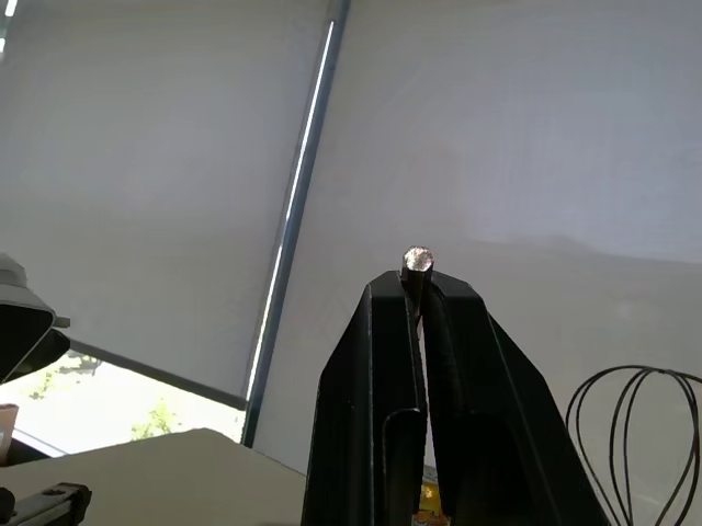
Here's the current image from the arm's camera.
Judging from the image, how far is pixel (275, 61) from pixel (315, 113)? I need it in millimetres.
179
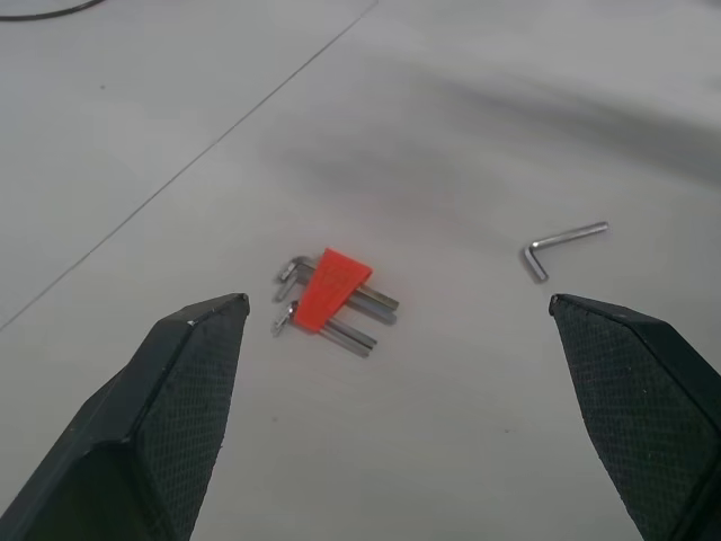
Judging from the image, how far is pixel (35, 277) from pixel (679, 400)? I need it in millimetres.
290
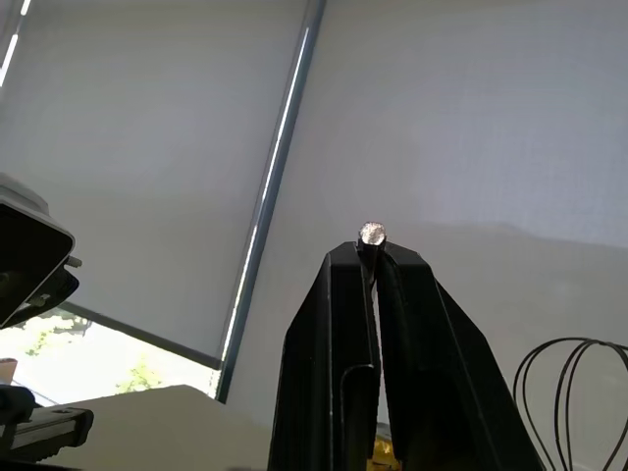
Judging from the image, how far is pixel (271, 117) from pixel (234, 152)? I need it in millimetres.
135
